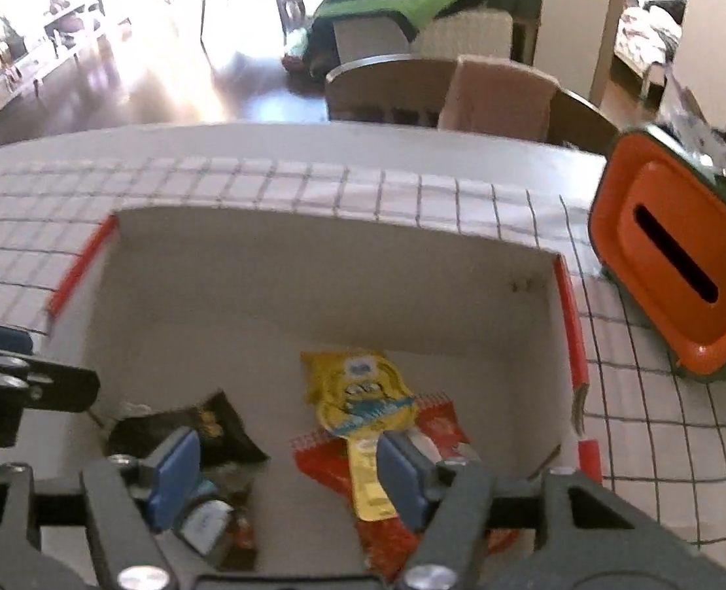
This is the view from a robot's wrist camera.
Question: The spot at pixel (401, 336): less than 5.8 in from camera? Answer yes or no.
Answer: no

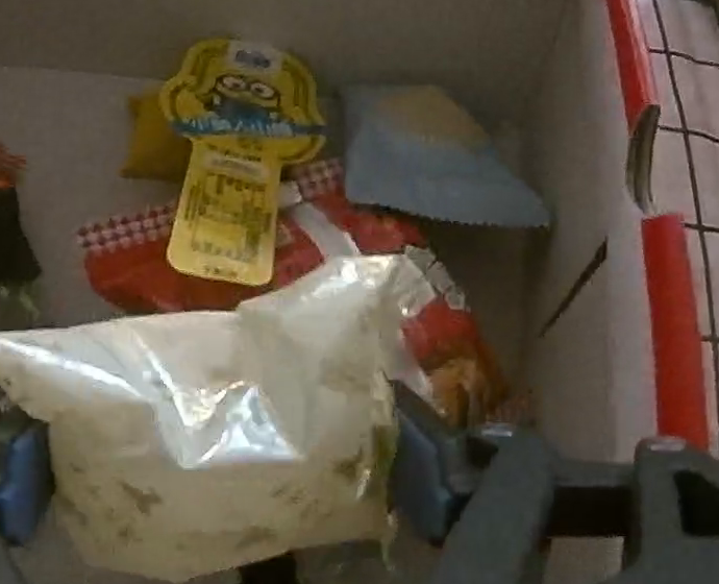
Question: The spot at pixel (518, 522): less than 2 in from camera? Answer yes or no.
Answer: no

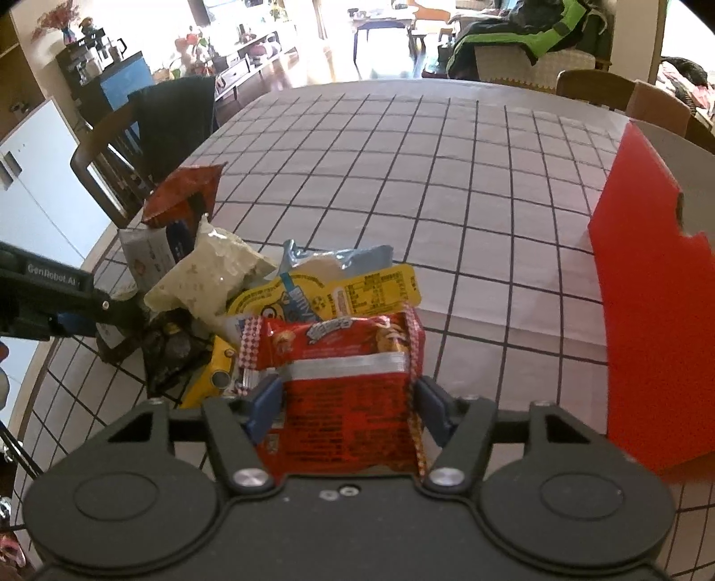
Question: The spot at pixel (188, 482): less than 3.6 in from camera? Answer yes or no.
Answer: yes

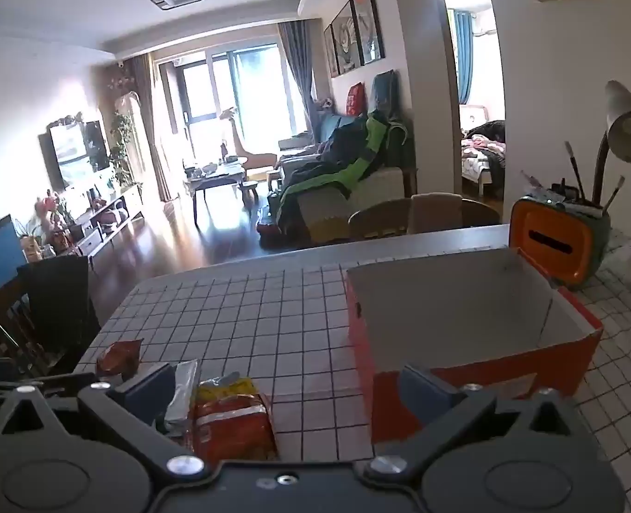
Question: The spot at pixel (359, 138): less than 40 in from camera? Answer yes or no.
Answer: no

